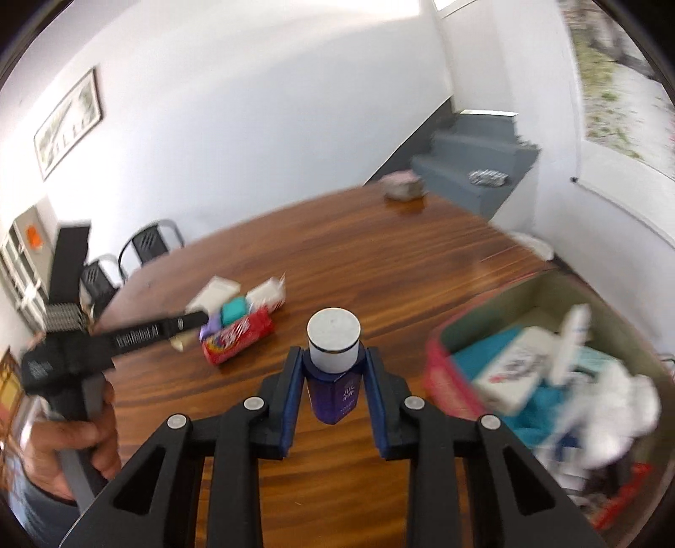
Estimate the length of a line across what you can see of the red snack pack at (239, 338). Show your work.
Real size: about 3.3 cm
Opposite edges: (231, 324), (245, 348)
Size in pixels = sqrt((245 - 231)^2 + (348 - 324)^2) = 28 px
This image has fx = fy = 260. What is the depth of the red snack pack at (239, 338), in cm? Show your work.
Depth = focal length * real size / size in pixels = 260 * 3.3 / 28 = 30.6 cm
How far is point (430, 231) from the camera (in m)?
0.428
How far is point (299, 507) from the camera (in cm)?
14.5
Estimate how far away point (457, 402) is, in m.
0.160
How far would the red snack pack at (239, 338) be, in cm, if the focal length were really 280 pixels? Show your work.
Depth = focal length * real size / size in pixels = 280 * 3.3 / 28 = 33.0 cm
